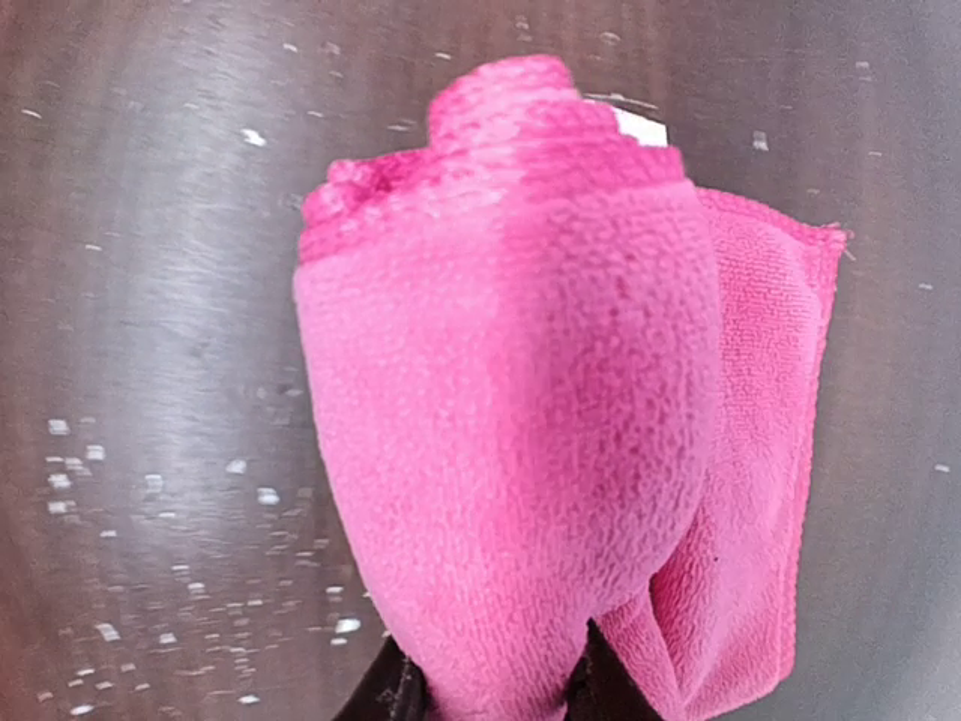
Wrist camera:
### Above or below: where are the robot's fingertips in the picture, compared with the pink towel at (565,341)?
below

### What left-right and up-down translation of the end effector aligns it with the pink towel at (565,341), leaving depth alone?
0.7 centimeters right and 6.6 centimeters up

